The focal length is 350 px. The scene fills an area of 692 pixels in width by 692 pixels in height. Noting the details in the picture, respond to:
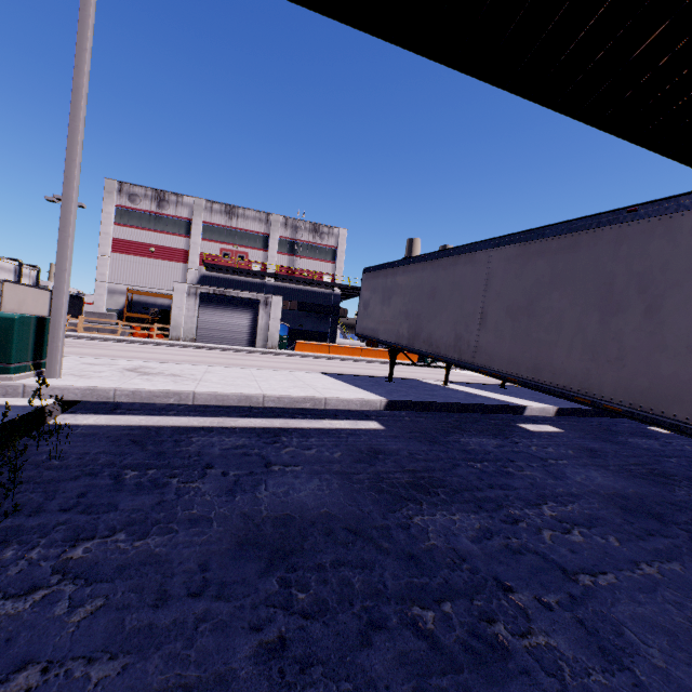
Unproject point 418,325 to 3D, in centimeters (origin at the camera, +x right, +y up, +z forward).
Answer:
(206, 57, 978)

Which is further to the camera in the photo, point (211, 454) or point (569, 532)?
point (211, 454)

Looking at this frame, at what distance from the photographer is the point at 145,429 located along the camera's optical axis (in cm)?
551

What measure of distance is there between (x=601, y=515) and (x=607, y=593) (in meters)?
1.76

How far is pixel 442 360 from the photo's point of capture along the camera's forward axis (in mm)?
8516

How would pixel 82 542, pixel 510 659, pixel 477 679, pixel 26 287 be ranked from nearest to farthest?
pixel 477 679 → pixel 510 659 → pixel 82 542 → pixel 26 287

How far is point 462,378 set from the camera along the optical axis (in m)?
20.7

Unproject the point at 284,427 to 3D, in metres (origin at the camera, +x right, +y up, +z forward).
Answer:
(-1.14, -1.52, 6.43)

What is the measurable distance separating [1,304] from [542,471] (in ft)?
129

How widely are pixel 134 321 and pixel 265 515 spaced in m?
37.9

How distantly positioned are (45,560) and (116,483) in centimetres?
122

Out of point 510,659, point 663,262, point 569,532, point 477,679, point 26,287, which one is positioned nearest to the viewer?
point 477,679

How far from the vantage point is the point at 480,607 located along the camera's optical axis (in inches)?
106

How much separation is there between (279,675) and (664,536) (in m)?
4.68

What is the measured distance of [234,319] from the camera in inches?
1212

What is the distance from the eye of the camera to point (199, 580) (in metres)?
2.63

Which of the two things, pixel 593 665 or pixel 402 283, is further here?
pixel 402 283

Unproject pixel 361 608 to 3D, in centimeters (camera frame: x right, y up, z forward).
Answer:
(12, -194, 255)

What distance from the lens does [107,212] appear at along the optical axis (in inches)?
1329

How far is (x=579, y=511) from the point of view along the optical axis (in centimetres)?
448

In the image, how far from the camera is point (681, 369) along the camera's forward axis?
407cm

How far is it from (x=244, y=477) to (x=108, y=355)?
13013 millimetres

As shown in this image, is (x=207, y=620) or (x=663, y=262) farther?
(x=663, y=262)
